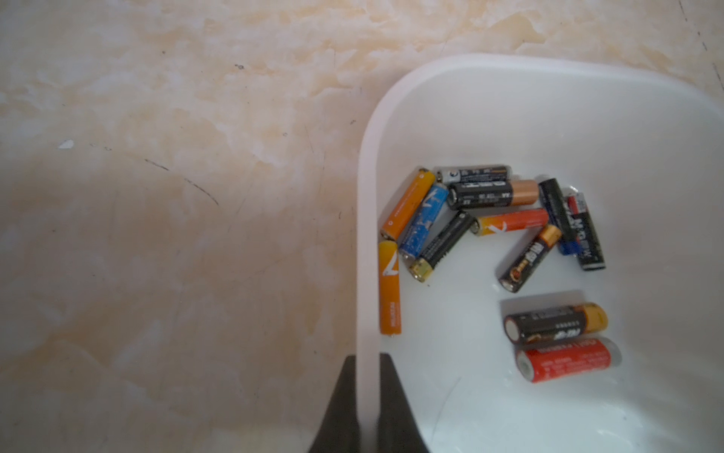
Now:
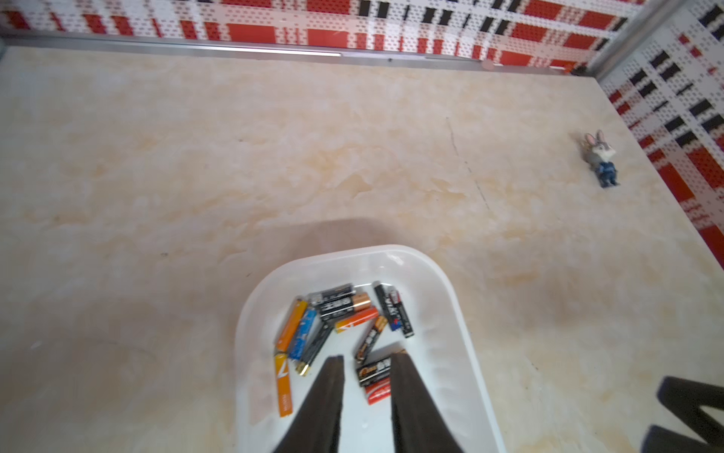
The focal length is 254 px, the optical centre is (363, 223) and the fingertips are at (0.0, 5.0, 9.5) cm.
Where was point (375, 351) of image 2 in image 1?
[537, 293]
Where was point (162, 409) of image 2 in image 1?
[221, 273]
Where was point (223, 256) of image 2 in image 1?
[319, 88]
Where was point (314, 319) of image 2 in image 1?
[443, 204]
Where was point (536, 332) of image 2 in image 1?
out of view
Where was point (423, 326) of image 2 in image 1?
[620, 261]
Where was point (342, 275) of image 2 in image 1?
[496, 146]
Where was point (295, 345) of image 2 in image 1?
[412, 234]
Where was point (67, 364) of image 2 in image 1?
[104, 178]
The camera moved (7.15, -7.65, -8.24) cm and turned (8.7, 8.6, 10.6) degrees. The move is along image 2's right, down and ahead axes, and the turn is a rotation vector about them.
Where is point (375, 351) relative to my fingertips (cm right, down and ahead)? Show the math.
Match in image 1: (537, 293)
Lens distortion: small
Without the rotation = (537, 293) rotated by (-8.7, -8.6, -10.6) degrees = (504, 299)
Parallax in x = 504 - 375 = 129 px
Pixels from centre = 504 - 363 = 141 px
Depth = (focal length * move right - pixels from centre * move ahead) / parallax = (254 * 7.15 - 141 * (-8.24)) / 129 = (1816.1 - (-1161.84)) / 129 = 2977.94 / 129 = 23.1 cm
Right of the camera ~ 1.1 cm
Down from the camera ~ 10.9 cm
From the fingertips = (right, down, depth) - fingertips = (1.1, 10.9, 23.1) - (0.0, 5.0, 9.5) = (1.1, 5.9, 13.6) cm
Would the fingertips close on that exact spot? no
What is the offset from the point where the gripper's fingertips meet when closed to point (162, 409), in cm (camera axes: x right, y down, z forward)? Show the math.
Match in image 1: (221, 273)
Lens distortion: small, but non-square pixels can throw off triangulation
Estimated depth ~ 19.3 cm
Right of the camera ~ -15.4 cm
Down from the camera ~ 13.2 cm
From the fingertips = (right, down, depth) - fingertips = (-15.4, 13.2, 19.3) - (0.0, 5.0, 9.5) = (-15.4, 8.2, 9.8) cm
Would the fingertips close on that exact spot? no
